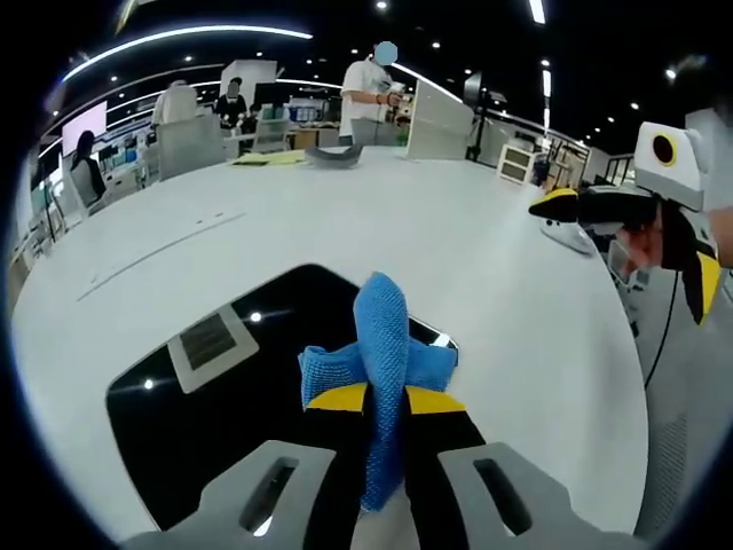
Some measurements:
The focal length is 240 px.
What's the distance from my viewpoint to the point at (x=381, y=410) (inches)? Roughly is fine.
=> 4 in
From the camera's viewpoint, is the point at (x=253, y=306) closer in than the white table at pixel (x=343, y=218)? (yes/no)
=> yes
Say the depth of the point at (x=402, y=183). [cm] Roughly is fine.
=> 54 cm
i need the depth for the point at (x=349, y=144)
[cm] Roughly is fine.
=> 131 cm
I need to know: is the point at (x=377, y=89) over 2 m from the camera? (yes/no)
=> no
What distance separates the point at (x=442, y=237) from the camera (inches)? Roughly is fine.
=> 12 in
